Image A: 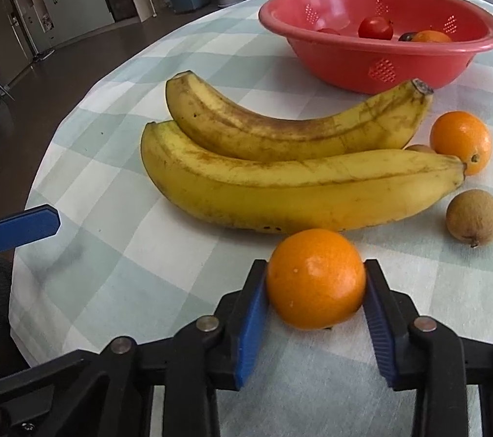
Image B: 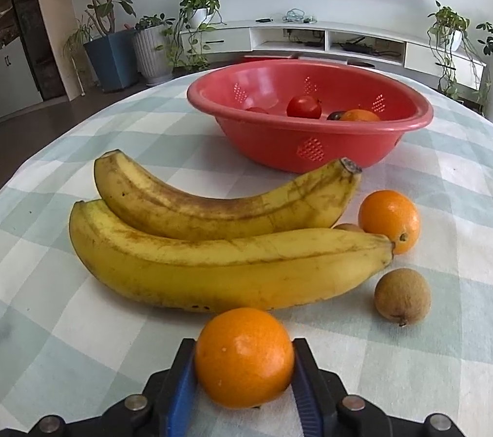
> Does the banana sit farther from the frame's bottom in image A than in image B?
Yes
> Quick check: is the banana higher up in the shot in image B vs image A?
No
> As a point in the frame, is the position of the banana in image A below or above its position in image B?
Above
